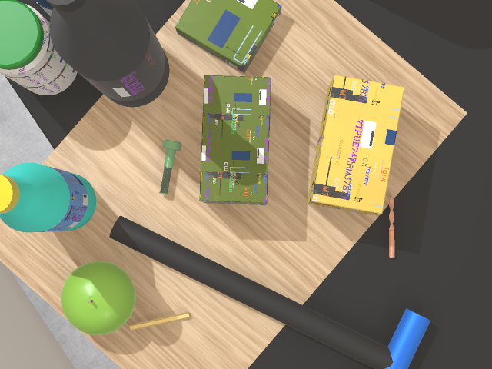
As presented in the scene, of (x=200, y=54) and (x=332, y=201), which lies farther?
(x=200, y=54)

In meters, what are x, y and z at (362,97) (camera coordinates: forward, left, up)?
(0.739, -0.108, 0.081)

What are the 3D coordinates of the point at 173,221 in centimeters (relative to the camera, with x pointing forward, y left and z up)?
(81.5, 7.4, -3.8)

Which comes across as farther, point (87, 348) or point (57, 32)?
point (87, 348)

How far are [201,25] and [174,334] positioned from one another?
0.313 m

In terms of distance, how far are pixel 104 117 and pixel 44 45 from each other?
0.136 m

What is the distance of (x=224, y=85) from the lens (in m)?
0.744

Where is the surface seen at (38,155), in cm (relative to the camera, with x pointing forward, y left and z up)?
(168.2, 44.0, 6.1)

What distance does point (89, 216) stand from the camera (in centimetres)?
80.3

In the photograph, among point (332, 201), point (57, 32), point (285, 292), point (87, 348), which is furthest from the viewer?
point (87, 348)

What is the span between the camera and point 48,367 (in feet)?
4.984

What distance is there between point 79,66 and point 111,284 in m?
0.224

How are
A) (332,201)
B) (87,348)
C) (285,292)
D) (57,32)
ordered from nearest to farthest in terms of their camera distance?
1. (57,32)
2. (332,201)
3. (285,292)
4. (87,348)

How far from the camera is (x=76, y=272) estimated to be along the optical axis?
0.764 m

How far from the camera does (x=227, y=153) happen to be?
741 mm

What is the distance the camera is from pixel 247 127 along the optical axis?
74.2 cm

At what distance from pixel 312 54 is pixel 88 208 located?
0.277 meters

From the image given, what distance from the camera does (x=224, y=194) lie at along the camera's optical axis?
73.9cm

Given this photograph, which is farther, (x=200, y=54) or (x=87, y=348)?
(x=87, y=348)

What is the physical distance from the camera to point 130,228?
791 millimetres

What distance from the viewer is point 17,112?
66.44 inches

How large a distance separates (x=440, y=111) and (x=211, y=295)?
0.987 feet

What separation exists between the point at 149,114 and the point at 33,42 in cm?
16.8
